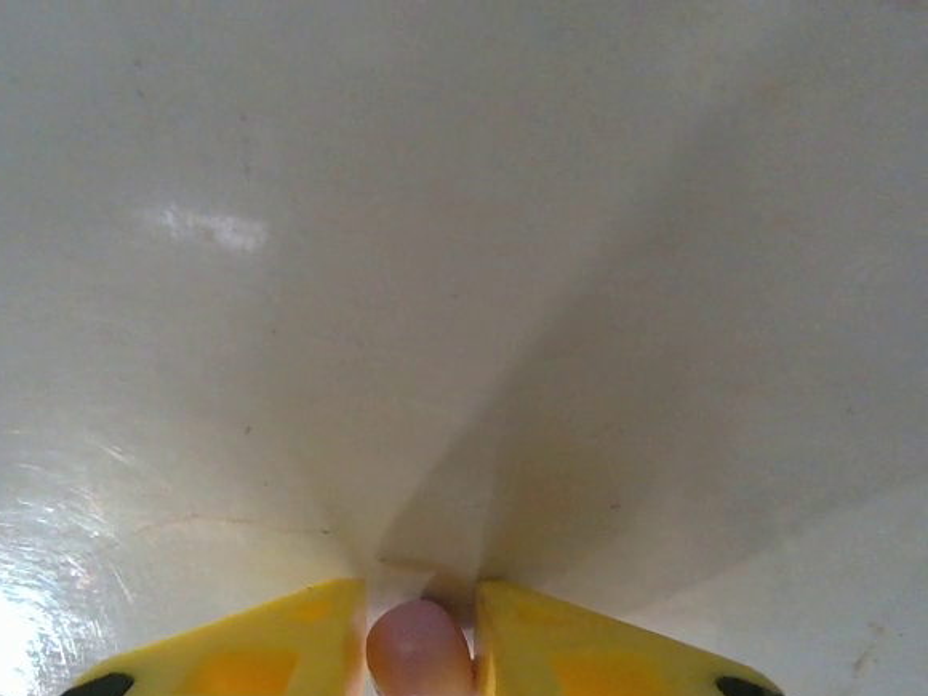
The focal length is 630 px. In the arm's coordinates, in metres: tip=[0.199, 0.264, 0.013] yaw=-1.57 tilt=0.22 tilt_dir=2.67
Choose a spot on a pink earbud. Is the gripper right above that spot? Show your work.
Pink earbud: pixel (420, 669)
Spot straight below the gripper: (421, 608)
Offset right in the image ~ 0.001 m
Offset up in the image ~ 0.000 m
Image right, in the arm's axes = (cos(yaw), sin(yaw)) = (cos(-1.57), sin(-1.57)) = (0.001, -1.000)
Image up, in the arm's axes = (-sin(yaw), cos(yaw)) = (1.000, 0.001)
Move = offset right * image right + offset up * image up = 0.001 * (0.001, -1.000) + 0.000 * (1.000, 0.001) = (0.000, -0.001) m
Target = tip + move = (0.199, 0.264) + (0.000, -0.001) = (0.199, 0.263) m
Length of the move = sqrt(0.000**2 + (-0.001)**2) = 0.001 m
Lined up (within 0.02 m)? 0.001 < 0.02, so yes
